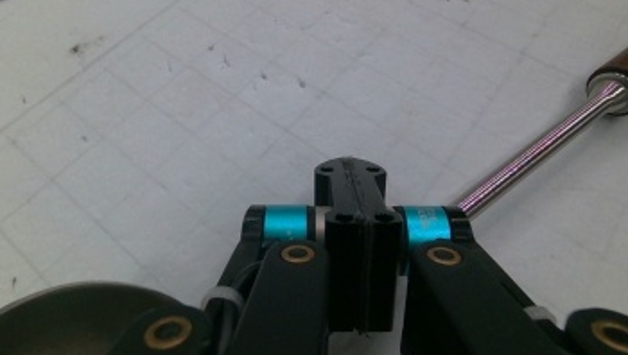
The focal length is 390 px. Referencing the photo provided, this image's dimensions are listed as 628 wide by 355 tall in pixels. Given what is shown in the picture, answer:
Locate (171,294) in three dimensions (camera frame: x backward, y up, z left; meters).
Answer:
(-0.103, -0.031, 0.038)

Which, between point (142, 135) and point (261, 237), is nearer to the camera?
point (261, 237)

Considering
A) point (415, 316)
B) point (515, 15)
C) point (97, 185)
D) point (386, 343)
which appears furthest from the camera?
point (515, 15)

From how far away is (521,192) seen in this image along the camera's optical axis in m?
0.117

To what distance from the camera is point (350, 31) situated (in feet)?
0.494

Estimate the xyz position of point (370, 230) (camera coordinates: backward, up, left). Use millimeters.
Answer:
(-73, -10, -10)

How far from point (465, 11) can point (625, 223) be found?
9.5cm

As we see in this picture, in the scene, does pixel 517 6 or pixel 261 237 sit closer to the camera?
pixel 261 237

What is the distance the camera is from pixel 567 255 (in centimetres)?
10.8

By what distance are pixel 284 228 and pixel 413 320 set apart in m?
0.030

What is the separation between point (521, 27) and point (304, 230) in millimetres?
130

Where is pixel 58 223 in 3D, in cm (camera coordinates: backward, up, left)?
(-11.3, -1.3, 7.5)

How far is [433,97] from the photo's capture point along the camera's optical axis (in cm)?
13.5

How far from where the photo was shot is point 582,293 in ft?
0.339

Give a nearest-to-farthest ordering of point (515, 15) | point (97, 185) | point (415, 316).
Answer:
point (415, 316), point (97, 185), point (515, 15)

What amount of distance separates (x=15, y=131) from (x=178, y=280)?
0.267ft

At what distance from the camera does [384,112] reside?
13.2 centimetres

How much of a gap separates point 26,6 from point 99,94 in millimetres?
66

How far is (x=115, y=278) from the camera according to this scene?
105mm

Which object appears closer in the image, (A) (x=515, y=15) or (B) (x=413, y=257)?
(B) (x=413, y=257)

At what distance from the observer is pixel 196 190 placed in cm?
11.8

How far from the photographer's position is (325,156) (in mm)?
124

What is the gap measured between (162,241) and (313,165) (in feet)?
0.162
